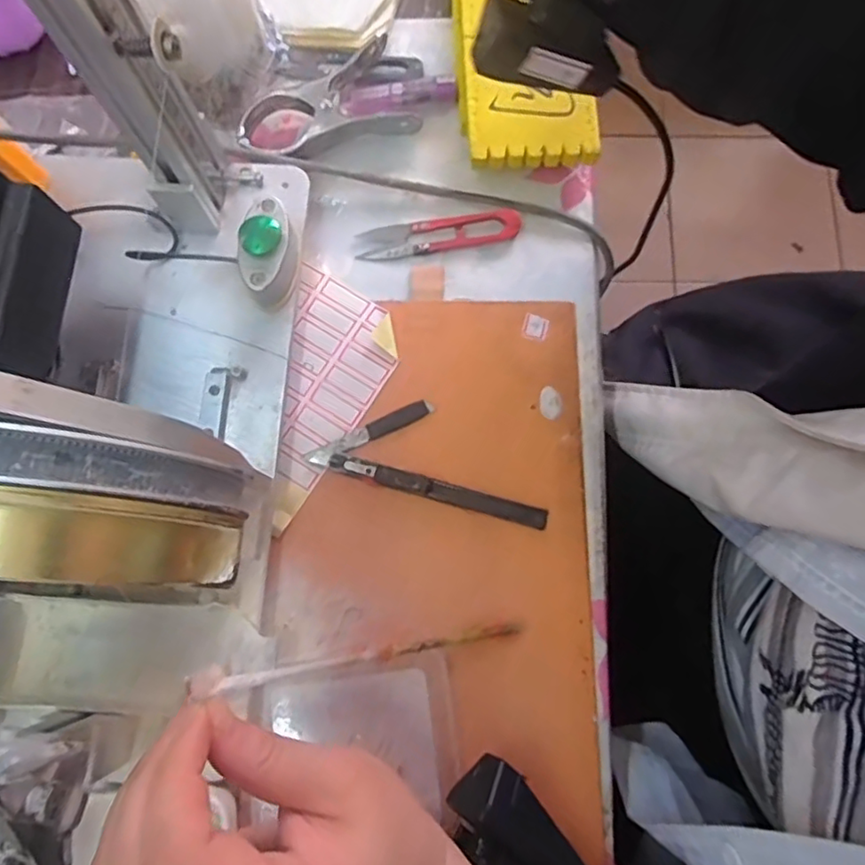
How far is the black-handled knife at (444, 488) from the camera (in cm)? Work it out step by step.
Edges: (312, 458), (546, 525)
Real size across the line of sight ~ 14.0 cm
Size in pixels = sqrt((546 - 312)**2 + (525 - 458)**2) = 243 px
Focal length ~ 610 px
Distance from the camera = focal length * real size / size in pixels = 610 * 14.0 / 243 = 35.1 cm
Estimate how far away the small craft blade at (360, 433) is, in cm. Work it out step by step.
Edges: (309, 462), (431, 404)
Real size across the line of sight ~ 7.9 cm
Size in pixels = sqrt((431 - 309)**2 + (462 - 404)**2) = 135 px
Distance from the camera = focal length * real size / size in pixels = 610 * 7.9 / 135 = 35.7 cm
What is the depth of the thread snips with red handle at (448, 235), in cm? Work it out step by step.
Edges: (358, 248), (522, 221)
Real size across the line of sight ~ 10.5 cm
Size in pixels = sqrt((522 - 358)**2 + (248 - 221)**2) = 166 px
Distance from the camera = focal length * real size / size in pixels = 610 * 10.5 / 166 = 38.6 cm
